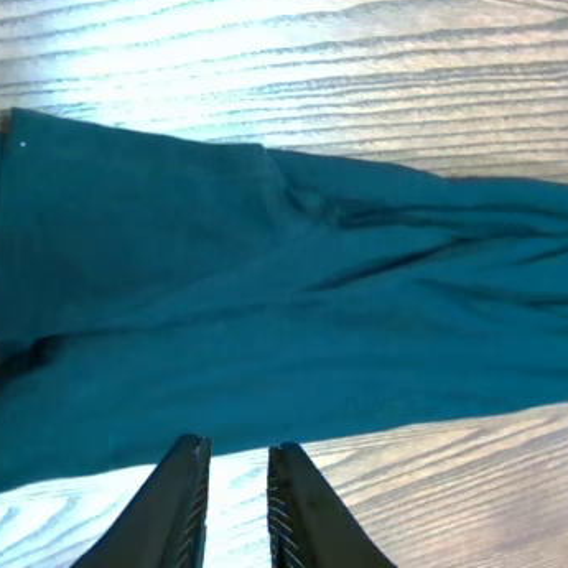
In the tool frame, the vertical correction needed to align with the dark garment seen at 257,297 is 6.5 centimeters down.
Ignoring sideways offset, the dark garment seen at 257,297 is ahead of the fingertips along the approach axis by 18.1 centimeters.
